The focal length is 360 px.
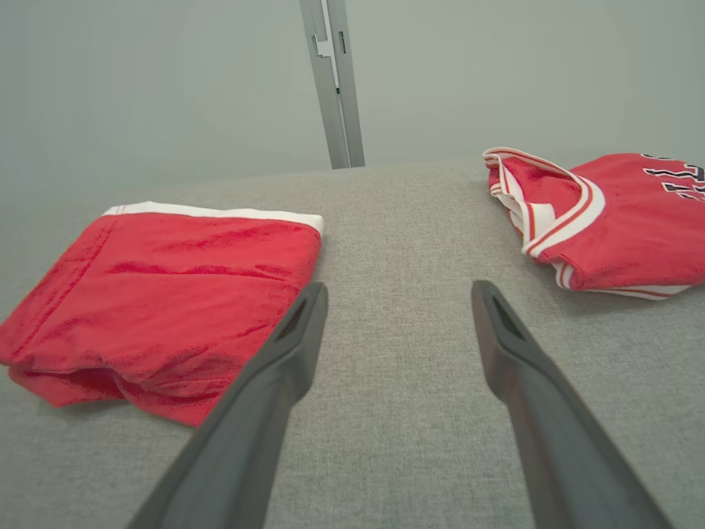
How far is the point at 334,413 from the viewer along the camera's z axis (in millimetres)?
197

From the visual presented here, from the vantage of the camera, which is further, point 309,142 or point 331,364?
point 309,142

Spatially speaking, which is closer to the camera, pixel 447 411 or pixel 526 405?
pixel 526 405

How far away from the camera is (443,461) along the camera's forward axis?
6.72 inches

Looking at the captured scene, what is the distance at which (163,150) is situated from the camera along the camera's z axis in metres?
0.730

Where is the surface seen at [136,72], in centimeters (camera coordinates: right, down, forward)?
(-37.5, -33.5, 64.4)

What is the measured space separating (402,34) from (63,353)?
621 mm

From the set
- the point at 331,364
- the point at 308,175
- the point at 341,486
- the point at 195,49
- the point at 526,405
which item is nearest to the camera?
the point at 526,405

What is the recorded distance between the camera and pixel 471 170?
391 millimetres

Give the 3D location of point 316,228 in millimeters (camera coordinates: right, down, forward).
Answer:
(-28, -28, 291)

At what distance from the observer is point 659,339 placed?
19.8 cm

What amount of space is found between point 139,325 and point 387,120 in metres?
0.582

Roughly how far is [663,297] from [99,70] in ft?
2.798

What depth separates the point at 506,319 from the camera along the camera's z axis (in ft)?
0.292

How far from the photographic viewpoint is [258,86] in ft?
2.129

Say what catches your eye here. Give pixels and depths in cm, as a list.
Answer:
- garment (158, 294): 22.5 cm
- jersey (650, 220): 23.5 cm

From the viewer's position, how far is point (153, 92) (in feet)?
2.177

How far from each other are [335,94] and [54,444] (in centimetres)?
61.6
